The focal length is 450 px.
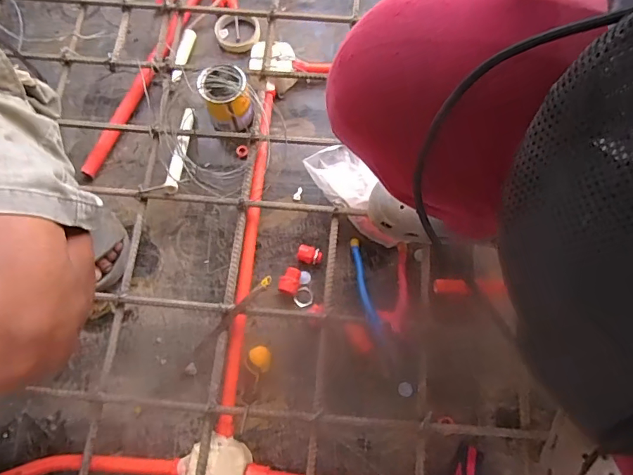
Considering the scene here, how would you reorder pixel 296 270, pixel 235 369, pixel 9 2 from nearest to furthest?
pixel 235 369 → pixel 296 270 → pixel 9 2

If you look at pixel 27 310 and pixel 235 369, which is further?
pixel 235 369

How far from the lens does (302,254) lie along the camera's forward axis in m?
0.78

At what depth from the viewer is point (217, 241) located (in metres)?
0.82

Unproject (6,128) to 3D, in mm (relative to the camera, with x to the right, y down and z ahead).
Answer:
(-319, -113, 467)

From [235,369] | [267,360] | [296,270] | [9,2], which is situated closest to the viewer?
[267,360]

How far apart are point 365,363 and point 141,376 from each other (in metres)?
0.36

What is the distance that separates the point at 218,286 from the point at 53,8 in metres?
0.74

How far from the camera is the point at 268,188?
0.83m

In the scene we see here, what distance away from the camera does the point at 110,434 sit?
2.321 feet

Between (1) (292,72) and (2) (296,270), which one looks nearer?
(2) (296,270)

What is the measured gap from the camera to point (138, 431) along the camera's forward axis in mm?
717

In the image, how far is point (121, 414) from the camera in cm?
71.8

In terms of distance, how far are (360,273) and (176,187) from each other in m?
0.34

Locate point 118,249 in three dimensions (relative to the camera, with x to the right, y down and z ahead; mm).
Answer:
(-345, 21, 790)

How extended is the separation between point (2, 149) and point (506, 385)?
74.9 cm

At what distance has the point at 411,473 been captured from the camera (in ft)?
2.25

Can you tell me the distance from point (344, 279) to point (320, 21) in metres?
0.55

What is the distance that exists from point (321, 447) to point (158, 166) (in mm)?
558

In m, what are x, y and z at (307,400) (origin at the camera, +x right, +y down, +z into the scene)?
(-0.014, 0.260, 0.721)

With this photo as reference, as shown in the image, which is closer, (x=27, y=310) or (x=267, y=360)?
(x=27, y=310)

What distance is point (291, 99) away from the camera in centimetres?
87.6

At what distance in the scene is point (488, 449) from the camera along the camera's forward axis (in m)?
0.68
